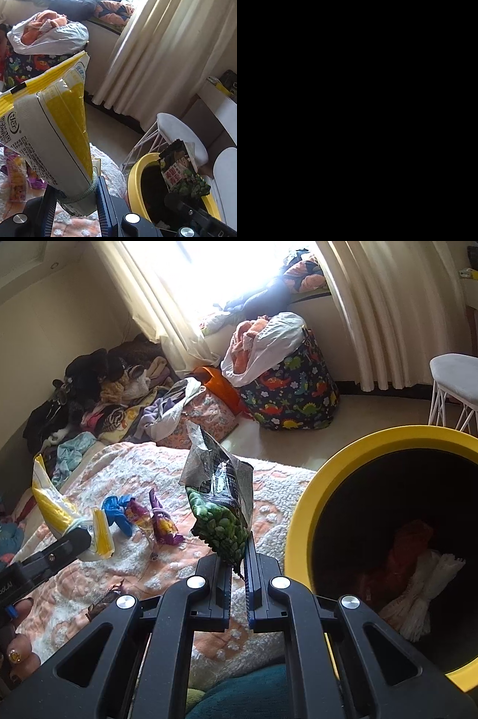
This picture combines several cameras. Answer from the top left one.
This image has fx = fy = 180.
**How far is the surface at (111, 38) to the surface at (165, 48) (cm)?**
39.9 cm

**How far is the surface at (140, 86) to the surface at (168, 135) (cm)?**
59.7 cm

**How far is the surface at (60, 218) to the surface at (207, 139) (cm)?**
154.2 cm

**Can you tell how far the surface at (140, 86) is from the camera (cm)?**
131.8 cm

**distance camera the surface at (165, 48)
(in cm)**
119.8 cm

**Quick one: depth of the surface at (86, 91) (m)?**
1.447 m

